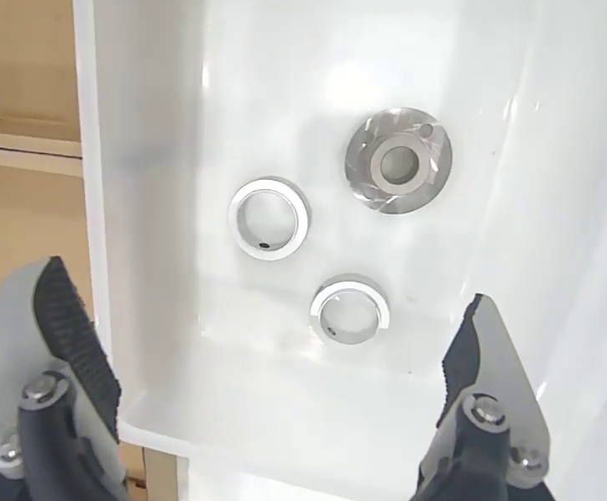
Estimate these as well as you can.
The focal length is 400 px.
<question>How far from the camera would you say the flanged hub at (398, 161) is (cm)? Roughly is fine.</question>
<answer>I'd say 21 cm.</answer>
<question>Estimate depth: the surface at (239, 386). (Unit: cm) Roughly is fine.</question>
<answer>The camera is 26 cm from the surface at (239, 386).</answer>
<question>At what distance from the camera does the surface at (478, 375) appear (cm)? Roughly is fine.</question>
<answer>Approximately 9 cm.</answer>
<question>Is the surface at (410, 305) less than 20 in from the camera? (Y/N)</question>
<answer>Y</answer>
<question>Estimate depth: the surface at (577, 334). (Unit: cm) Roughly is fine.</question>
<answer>Around 25 cm.</answer>
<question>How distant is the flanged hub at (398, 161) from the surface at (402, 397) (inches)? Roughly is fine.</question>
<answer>Best guess: 6 in.</answer>
